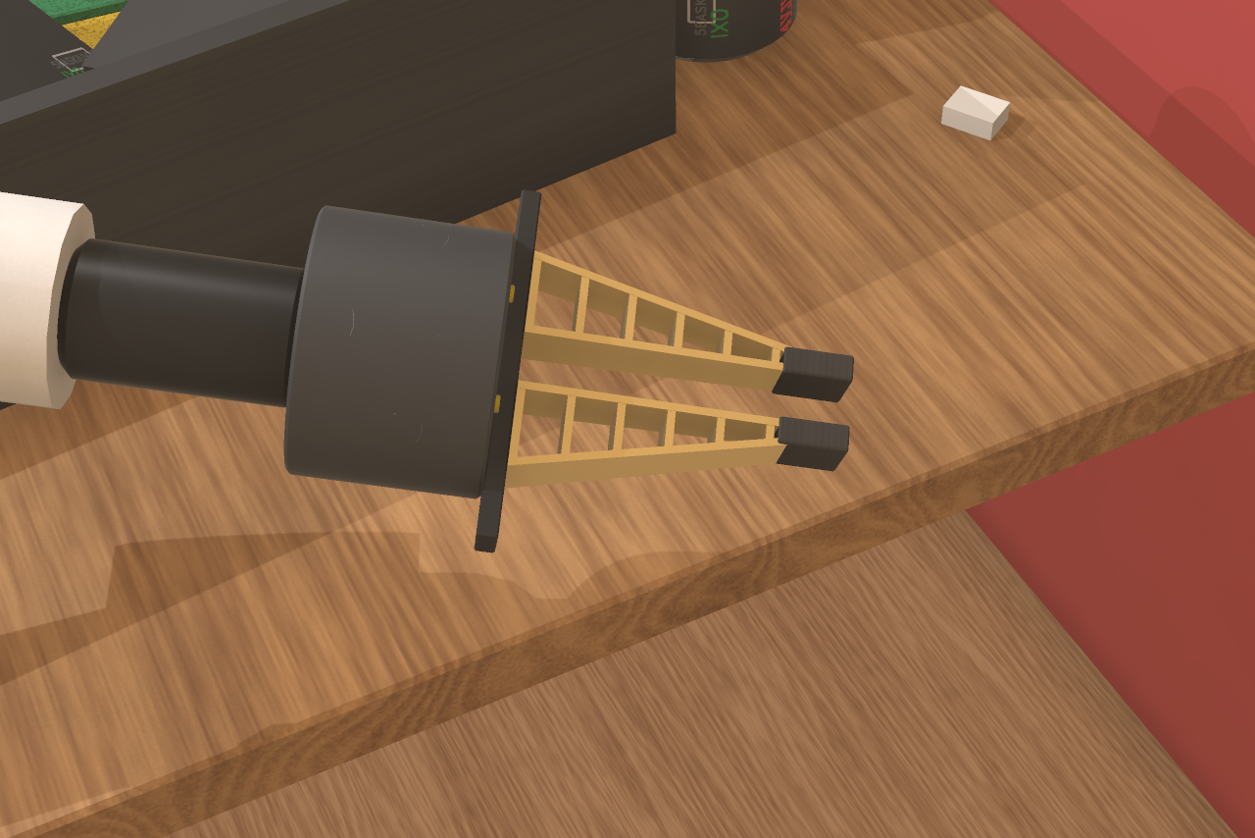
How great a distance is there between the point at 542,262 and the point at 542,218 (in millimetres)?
240

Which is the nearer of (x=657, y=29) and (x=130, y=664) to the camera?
(x=130, y=664)

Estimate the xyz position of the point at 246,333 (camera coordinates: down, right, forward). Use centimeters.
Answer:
(-2.4, -10.5, 54.3)

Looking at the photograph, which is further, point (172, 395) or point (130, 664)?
point (172, 395)

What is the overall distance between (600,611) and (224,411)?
0.562ft

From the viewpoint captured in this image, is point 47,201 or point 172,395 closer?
point 47,201

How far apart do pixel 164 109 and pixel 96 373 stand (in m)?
0.176

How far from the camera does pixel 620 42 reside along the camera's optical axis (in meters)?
0.797

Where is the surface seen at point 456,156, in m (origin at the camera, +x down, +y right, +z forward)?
(-0.105, -0.069, 0.786)

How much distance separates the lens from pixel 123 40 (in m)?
0.814

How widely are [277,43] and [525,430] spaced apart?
16.5 centimetres

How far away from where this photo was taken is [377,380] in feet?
1.735

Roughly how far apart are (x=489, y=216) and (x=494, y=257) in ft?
0.890

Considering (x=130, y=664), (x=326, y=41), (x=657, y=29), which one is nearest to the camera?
(x=130, y=664)

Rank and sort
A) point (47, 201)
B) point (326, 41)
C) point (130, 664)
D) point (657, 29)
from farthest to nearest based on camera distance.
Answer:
point (657, 29)
point (326, 41)
point (130, 664)
point (47, 201)

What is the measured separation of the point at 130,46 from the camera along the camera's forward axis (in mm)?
809

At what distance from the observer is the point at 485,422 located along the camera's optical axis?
53.4 cm

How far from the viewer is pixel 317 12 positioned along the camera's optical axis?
706mm

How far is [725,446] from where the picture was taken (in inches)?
22.04

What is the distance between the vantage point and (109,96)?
680mm

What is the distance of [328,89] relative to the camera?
0.730 meters

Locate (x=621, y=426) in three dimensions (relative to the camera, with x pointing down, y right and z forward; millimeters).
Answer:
(2, -2, 557)

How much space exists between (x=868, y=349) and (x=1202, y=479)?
539 mm
